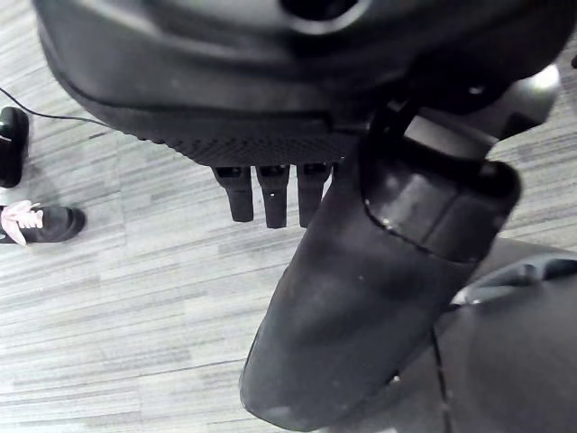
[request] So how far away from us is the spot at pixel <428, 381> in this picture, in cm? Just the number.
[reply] 11.5
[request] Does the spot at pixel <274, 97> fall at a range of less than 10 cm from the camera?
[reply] yes
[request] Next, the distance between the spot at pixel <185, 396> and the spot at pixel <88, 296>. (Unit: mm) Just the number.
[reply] 364
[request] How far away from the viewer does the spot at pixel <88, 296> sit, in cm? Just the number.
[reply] 70.5
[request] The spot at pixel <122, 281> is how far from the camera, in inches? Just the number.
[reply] 27.4
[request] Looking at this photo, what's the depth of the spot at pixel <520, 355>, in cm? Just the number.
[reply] 10.7
